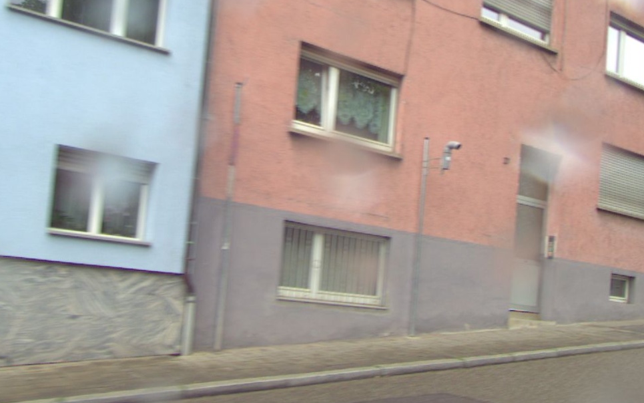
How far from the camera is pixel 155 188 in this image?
846 cm

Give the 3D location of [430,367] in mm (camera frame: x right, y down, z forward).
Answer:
(1382, 2069, 8674)

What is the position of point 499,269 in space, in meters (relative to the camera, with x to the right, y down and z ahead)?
(3.27, 1.23, 12.82)

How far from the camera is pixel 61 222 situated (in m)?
7.95

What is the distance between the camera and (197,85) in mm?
8816

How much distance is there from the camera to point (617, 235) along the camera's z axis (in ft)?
50.2

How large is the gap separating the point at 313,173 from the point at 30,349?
484 cm

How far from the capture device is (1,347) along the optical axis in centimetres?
725

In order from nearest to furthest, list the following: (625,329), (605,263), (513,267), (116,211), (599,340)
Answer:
1. (116,211)
2. (599,340)
3. (625,329)
4. (513,267)
5. (605,263)

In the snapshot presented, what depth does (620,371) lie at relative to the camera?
28.4 feet

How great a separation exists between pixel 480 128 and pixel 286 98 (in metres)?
4.32

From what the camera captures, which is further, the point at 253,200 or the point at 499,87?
the point at 499,87

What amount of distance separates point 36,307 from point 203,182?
109 inches

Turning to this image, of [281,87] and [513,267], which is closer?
[281,87]

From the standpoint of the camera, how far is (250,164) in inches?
376

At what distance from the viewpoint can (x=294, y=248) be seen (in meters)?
10.1

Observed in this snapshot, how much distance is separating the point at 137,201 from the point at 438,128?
5737mm

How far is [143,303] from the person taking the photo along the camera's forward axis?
840cm

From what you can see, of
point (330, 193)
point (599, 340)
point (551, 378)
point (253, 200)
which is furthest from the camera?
point (599, 340)

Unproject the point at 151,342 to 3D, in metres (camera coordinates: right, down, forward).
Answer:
(-2.26, 1.78, 8.39)

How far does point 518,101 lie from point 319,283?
5.64 meters

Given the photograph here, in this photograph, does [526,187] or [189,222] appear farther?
[526,187]

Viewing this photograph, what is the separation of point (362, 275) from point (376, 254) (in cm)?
41
